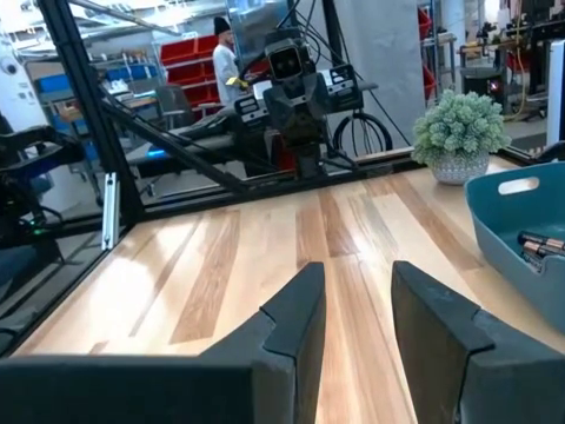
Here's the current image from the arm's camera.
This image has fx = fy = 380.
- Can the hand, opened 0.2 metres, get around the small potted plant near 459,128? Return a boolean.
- True
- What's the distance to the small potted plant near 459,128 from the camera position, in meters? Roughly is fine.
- 0.56 metres.
